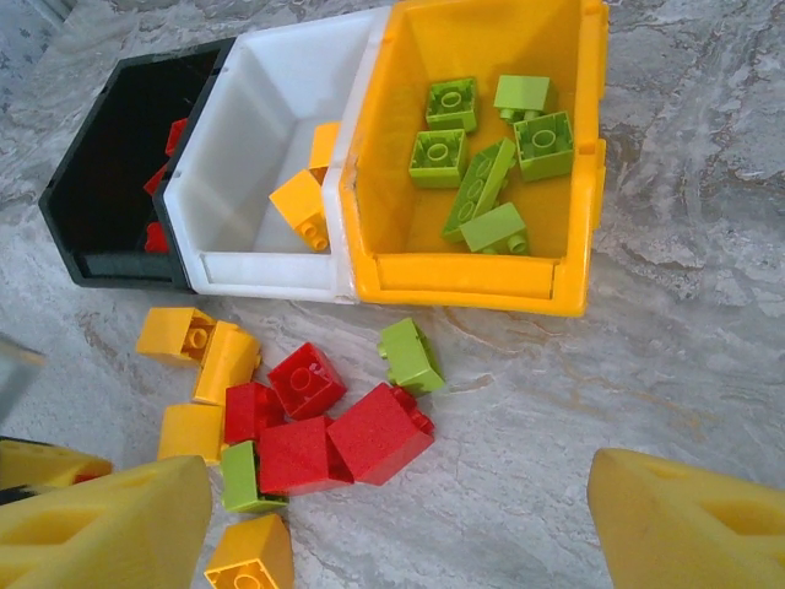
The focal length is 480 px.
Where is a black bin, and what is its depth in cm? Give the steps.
Location: (74, 221)
Edges: (110, 287), (147, 55)
Size in pixels = sqrt((147 - 110)**2 + (287 - 55)**2) = 235 px
True size ~ 18.3 cm
Depth = focal length * true size / size in pixels = 480 * 18.3 / 235 = 37.4 cm
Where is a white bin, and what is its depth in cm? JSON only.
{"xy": [264, 264], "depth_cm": 28.8}
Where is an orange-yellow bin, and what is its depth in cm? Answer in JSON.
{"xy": [466, 276], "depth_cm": 24.3}
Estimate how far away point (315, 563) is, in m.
0.246
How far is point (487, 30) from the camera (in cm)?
28.7
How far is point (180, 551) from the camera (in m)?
0.083
